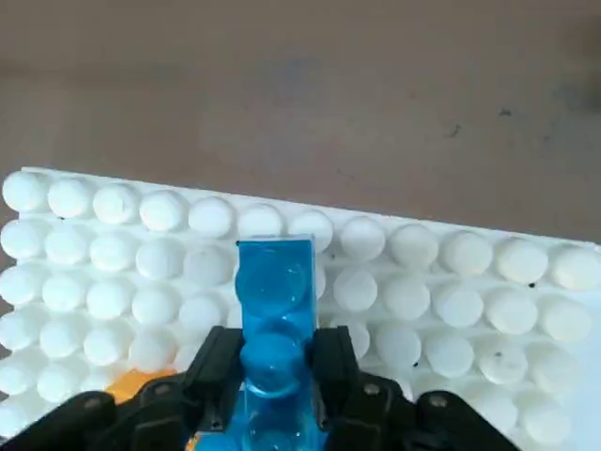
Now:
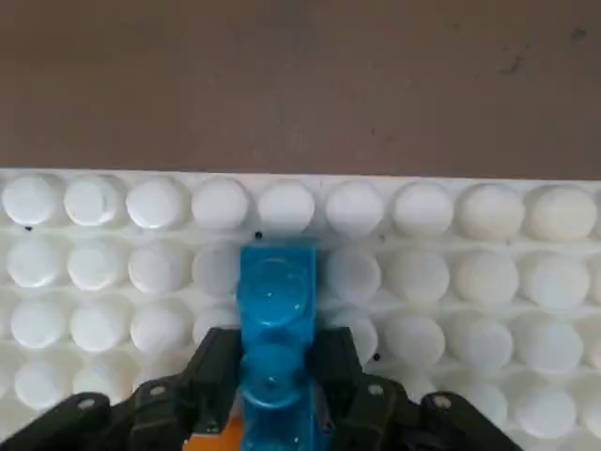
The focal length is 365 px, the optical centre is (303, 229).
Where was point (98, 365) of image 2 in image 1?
[105, 330]
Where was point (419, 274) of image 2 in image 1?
[355, 287]
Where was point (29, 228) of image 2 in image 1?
[62, 218]
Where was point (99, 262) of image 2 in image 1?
[114, 251]
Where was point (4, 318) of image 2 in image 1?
[37, 285]
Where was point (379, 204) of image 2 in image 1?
[330, 230]
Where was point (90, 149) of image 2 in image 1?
[116, 160]
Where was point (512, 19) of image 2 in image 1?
[455, 94]
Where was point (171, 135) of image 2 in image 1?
[180, 156]
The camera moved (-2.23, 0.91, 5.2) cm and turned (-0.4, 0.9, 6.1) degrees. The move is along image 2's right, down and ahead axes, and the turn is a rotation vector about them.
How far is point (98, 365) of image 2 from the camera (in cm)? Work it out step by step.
Same point in image 1: (105, 330)
Lens distortion: small
With the camera's turn undone = (105, 330) rotated by (0.4, -0.9, -6.1) degrees = (110, 349)
Disparity in y = 349 - 365 = -16 px
Pixels from centre = 349 - 229 = 120 px
Depth = (focal length * move down - pixels from centre * move ahead) / disparity = (365 * 0.91 - 120 * 5.2) / (-16) = (332.15 - 624) / (-16) = -291.85 / (-16) = 18.2 cm
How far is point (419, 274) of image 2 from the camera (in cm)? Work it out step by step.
Same point in image 1: (355, 287)
Lens distortion: small
With the camera's turn undone = (355, 287) rotated by (0.4, -0.9, -6.1) degrees = (355, 279)
Disparity in x = 355 - 419 = -64 px
Pixels from centre = 355 - 303 = 52 px
Depth = (focal length * move right - pixels from centre * move ahead) / disparity = (365 * (-2.23) - 52 * 5.2) / (-64) = (-813.95 - 270.4) / (-64) = -1084.35 / (-64) = 16.9 cm
